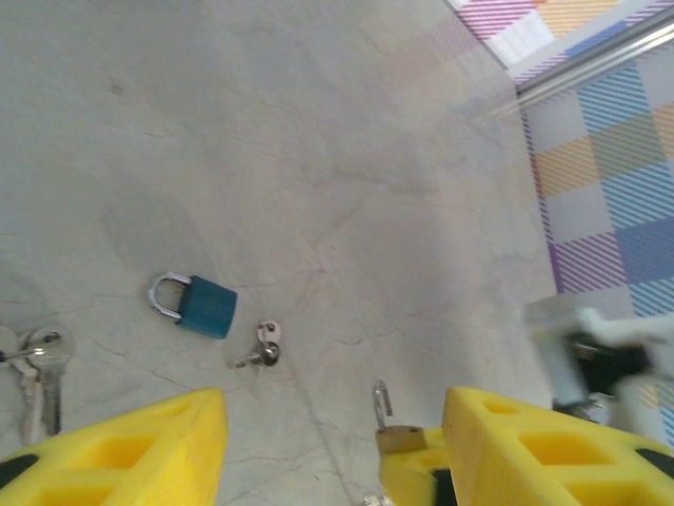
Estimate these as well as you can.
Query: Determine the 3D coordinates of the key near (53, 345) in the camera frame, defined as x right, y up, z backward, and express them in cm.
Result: -10.6, -3.5, -15.6
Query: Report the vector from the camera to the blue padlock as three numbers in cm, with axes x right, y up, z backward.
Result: -5.8, -2.4, -19.3
